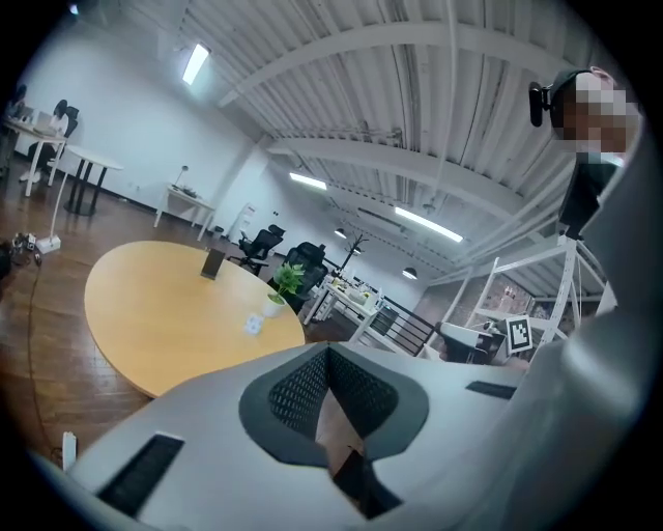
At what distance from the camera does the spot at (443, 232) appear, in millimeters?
around 2206 mm
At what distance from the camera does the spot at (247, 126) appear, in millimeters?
around 2846 mm
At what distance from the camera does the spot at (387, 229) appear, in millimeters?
around 4752 mm
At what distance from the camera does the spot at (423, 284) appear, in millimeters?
around 5090 mm
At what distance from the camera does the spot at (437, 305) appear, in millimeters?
around 4083 mm
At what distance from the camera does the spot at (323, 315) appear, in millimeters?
around 2859 mm
